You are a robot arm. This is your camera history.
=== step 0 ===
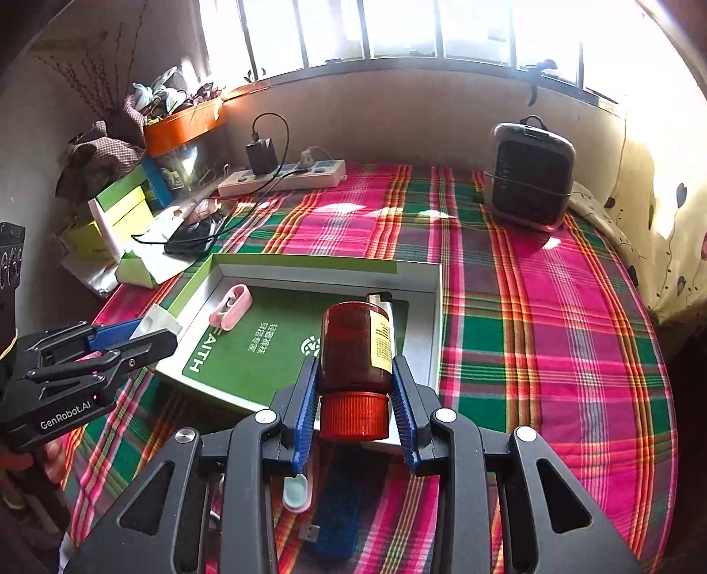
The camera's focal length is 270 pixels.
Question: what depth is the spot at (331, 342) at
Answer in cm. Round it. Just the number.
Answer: 11

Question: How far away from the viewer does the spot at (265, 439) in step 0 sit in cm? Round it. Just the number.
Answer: 7

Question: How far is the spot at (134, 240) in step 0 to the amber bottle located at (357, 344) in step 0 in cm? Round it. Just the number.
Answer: 38

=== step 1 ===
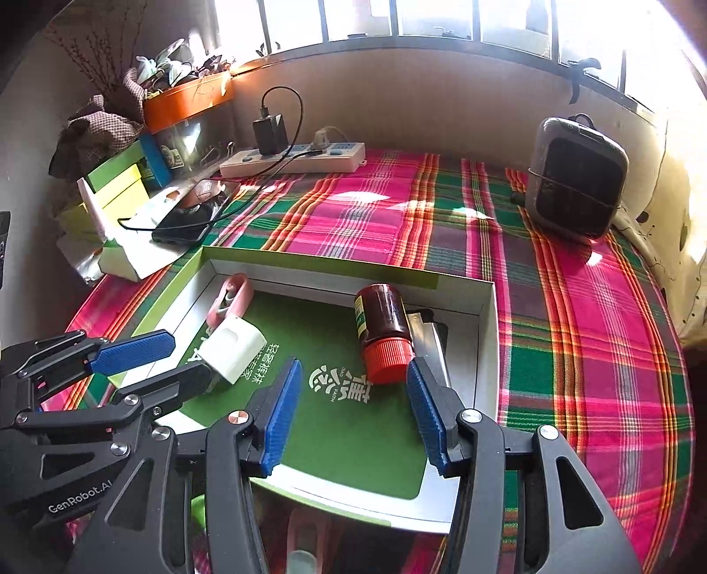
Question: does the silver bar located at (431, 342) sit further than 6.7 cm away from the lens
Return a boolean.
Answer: True

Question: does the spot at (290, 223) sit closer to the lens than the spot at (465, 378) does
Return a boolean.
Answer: False

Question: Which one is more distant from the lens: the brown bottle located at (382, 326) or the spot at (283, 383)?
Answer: brown bottle located at (382, 326)

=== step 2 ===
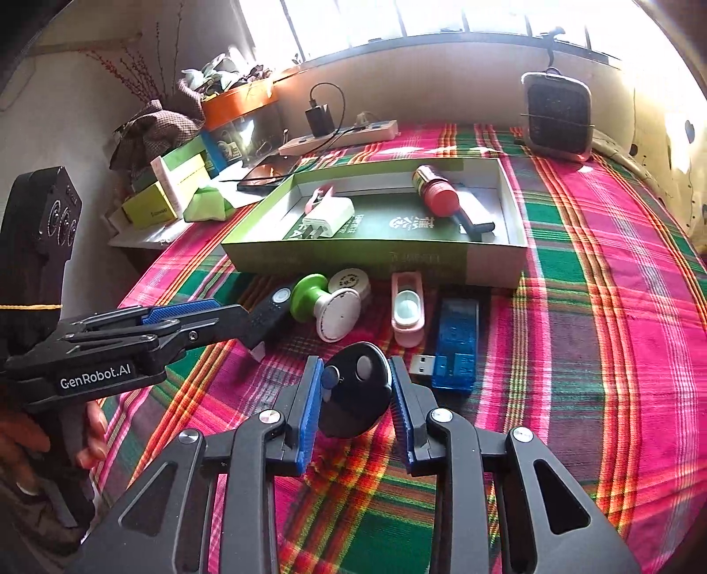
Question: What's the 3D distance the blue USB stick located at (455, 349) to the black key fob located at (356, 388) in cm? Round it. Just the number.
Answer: 6

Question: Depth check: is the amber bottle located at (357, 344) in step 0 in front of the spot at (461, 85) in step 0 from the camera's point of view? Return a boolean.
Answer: True

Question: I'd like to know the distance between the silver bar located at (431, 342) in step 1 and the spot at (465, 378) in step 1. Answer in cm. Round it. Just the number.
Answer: 3

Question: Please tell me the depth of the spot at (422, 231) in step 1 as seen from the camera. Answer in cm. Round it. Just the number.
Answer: 26

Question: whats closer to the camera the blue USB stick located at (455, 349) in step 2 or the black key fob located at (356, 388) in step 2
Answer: black key fob

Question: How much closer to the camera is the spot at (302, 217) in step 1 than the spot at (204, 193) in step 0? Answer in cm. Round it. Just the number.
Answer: 26

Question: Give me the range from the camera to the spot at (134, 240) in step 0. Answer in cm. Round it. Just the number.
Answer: 30

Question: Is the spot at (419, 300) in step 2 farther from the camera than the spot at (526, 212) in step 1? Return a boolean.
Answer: False

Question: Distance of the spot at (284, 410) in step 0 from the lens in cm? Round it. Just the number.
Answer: 8

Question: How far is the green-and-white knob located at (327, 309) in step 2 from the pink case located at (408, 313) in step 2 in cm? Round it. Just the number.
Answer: 4

